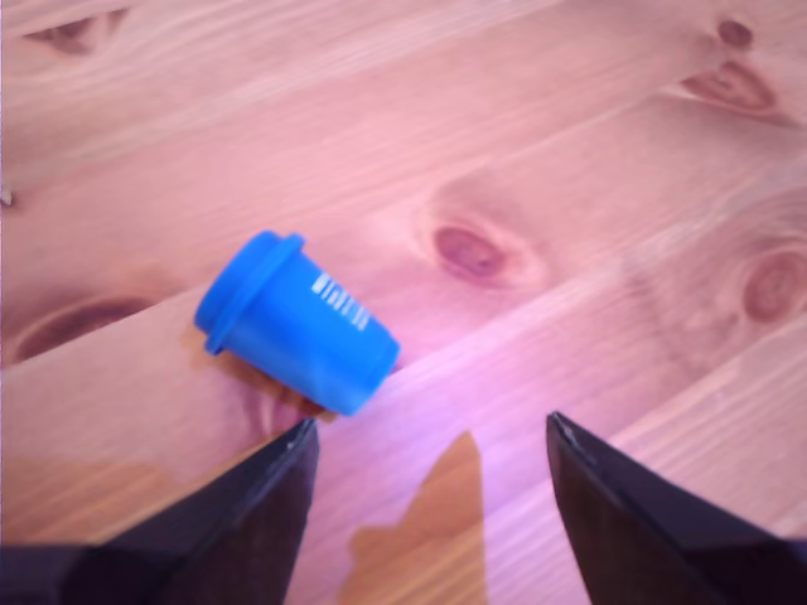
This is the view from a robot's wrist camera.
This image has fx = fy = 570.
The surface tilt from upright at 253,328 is 41°.
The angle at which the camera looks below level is 70°.
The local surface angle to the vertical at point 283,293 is 67°.
